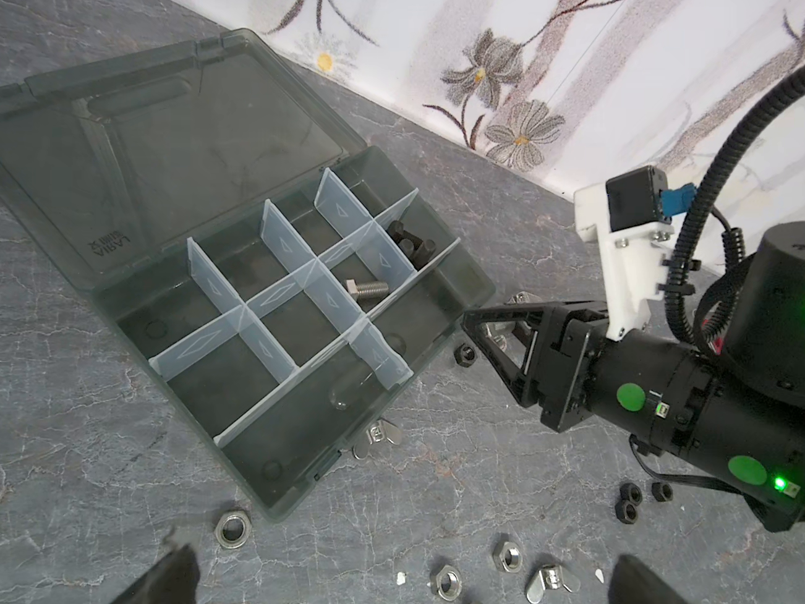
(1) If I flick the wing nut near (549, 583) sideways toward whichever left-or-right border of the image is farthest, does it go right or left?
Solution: left
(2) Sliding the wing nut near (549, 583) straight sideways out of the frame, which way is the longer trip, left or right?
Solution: left
